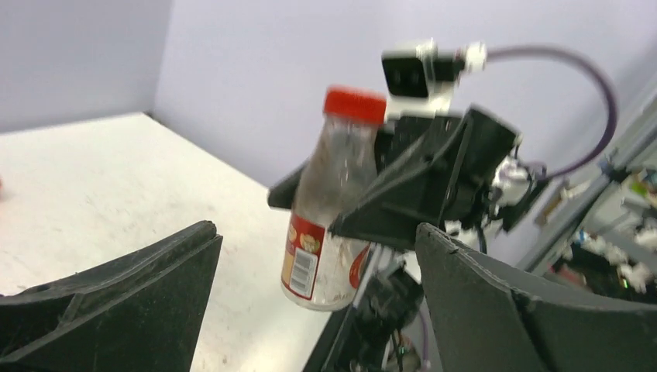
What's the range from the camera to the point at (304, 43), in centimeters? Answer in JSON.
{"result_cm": 75.7}
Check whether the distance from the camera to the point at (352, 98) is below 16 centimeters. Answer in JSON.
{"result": false}
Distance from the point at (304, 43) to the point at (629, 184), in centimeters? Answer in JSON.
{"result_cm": 69.4}
